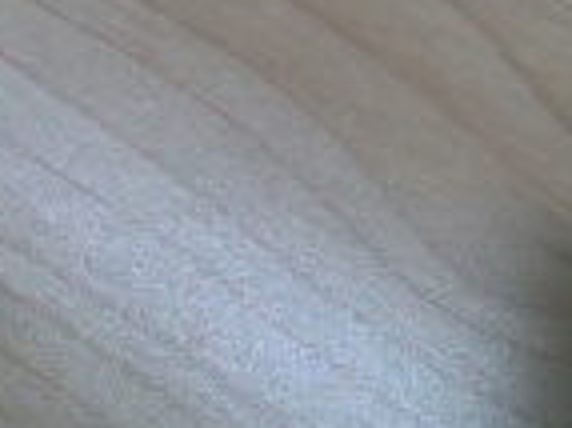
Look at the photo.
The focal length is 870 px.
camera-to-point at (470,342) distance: 10.3 cm
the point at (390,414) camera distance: 9.8 cm
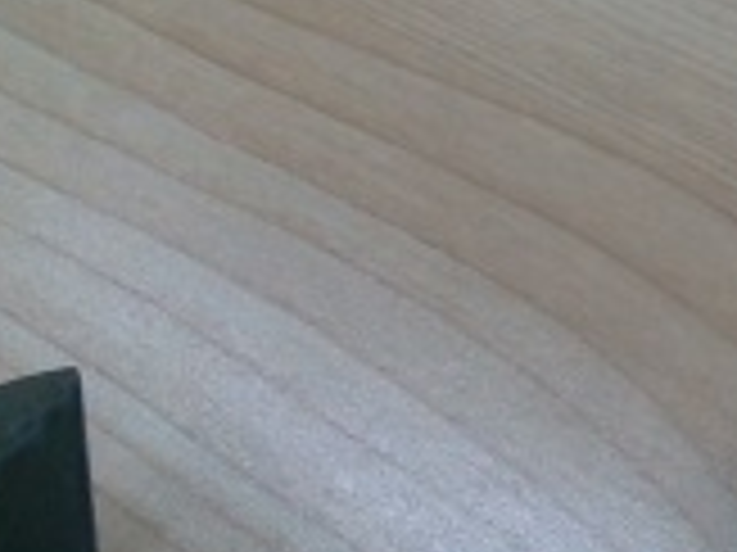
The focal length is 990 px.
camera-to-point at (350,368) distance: 11.3 cm
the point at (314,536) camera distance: 10.2 cm
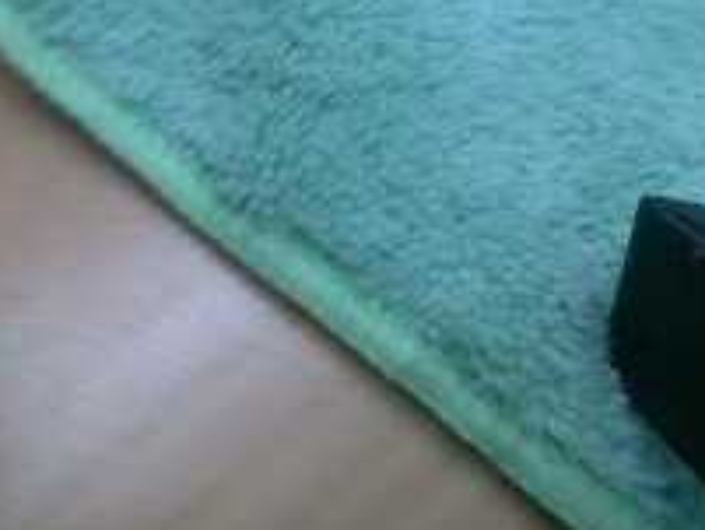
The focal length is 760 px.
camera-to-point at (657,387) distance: 9.1 cm
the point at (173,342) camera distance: 9.7 cm
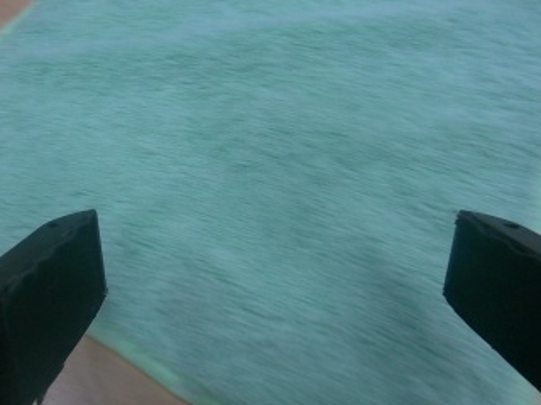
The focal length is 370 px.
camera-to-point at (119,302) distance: 11.7 cm
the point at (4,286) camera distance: 5.4 cm
